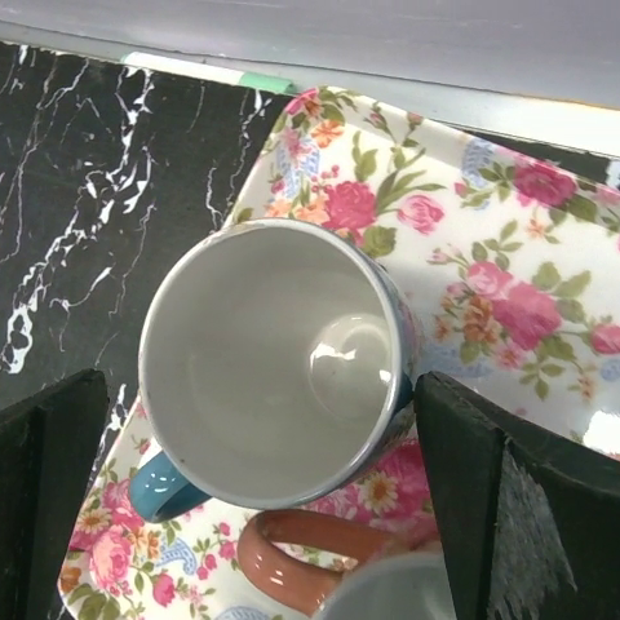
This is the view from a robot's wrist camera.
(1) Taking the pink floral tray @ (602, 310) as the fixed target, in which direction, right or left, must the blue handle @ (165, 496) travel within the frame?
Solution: right
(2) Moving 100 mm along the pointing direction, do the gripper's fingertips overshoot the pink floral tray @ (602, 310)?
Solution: yes
